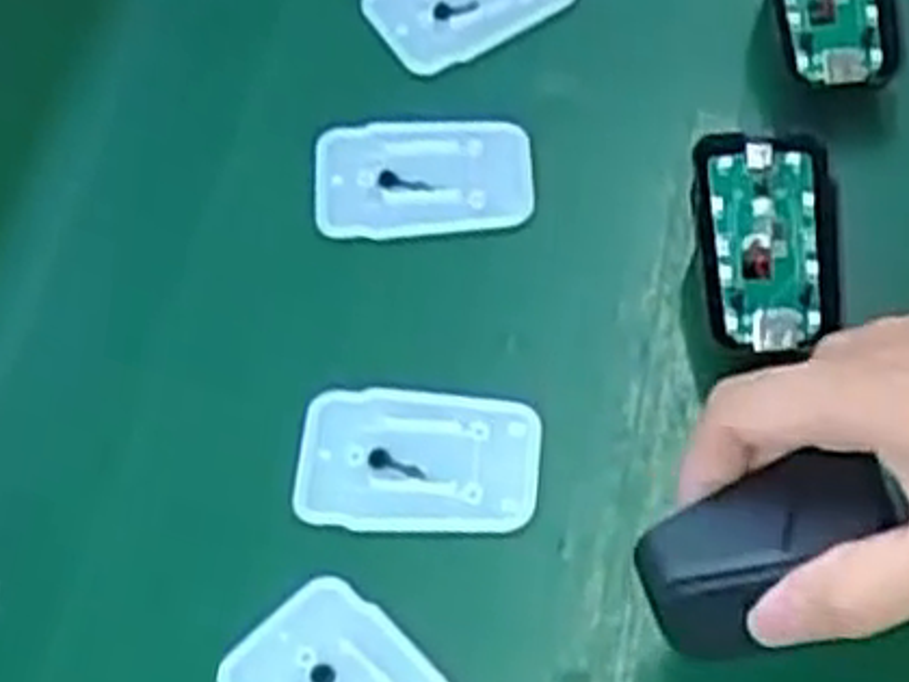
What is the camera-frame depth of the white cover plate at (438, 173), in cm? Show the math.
Edges: (314, 183), (533, 179)
True size parallel to the image plane ≈ 7.3 cm
Size in pixels = √((533 - 314)² + (183 - 179)²) = 219 px
Focal length ≈ 1470 px
Distance from the camera = focal length × true size / size in pixels = 1470 × 7.3 / 219 = 49.0 cm
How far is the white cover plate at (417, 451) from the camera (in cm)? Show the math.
Edges: (297, 456), (539, 467)
True size parallel to the image plane ≈ 7.2 cm
Size in pixels = √((539 - 297)² + (467 - 456)²) = 242 px
Distance from the camera = focal length × true size / size in pixels = 1470 × 7.2 / 242 = 43.7 cm
